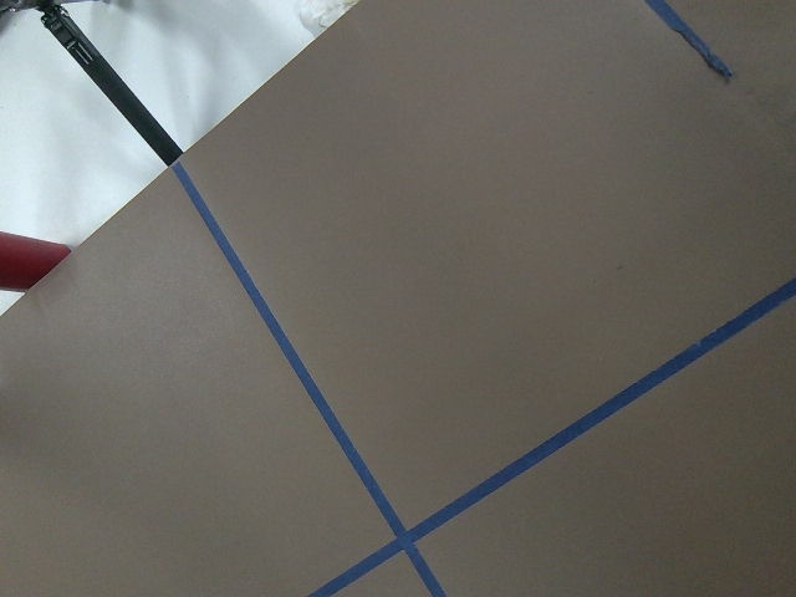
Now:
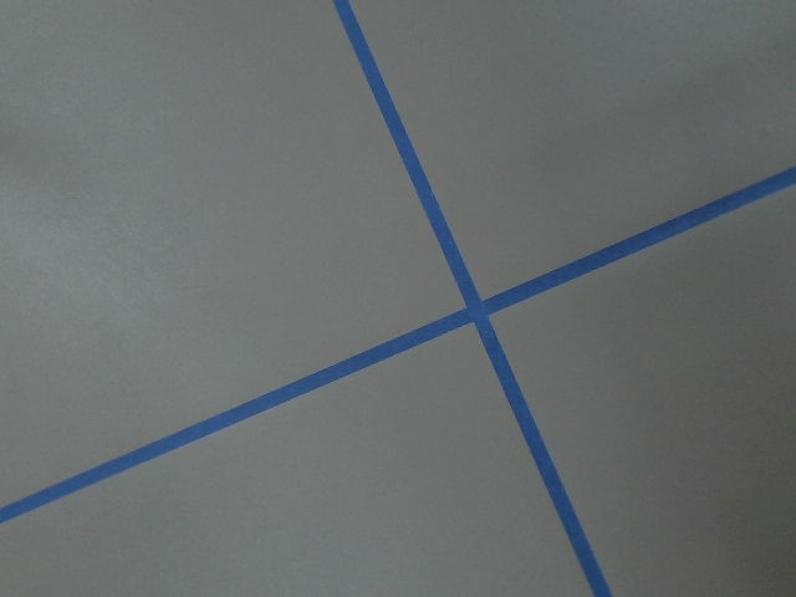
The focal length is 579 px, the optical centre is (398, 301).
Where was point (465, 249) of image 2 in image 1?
[389, 487]
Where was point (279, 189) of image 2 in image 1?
[243, 458]
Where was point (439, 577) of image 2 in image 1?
out of view
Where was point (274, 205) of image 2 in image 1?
[242, 471]
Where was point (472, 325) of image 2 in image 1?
[403, 552]
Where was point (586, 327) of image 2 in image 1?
[493, 540]
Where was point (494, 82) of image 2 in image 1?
[385, 350]
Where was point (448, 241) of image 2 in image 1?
[374, 483]
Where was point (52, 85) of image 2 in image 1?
[71, 398]
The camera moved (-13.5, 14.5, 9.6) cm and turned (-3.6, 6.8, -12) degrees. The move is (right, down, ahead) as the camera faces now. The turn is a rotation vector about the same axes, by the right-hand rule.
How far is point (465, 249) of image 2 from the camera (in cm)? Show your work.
Match in image 1: (389, 487)
Lens distortion: small
Without the rotation = (389, 487) rotated by (3.6, -6.8, 12) degrees = (286, 437)
Shift in y = 437 - 249 = 188 px
Pixels from centre = 437 - 301 = 136 px
Depth = (focal length * move down - pixels from centre * move ahead) / shift = (579 * 14.5 - 136 * 9.6) / 188 = (8395.5 - 1305.6) / 188 = 7089.9 / 188 = 37.7 cm
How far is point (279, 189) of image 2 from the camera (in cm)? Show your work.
Match in image 1: (243, 458)
Lens distortion: small
Without the rotation = (243, 458) rotated by (3.6, -6.8, 12) degrees = (143, 382)
Shift in y = 382 - 189 = 193 px
Pixels from centre = 382 - 301 = 81 px
Depth = (focal length * move down - pixels from centre * move ahead) / shift = (579 * 14.5 - 81 * 9.6) / 193 = (8395.5 - 777.6) / 193 = 7617.9 / 193 = 39.5 cm
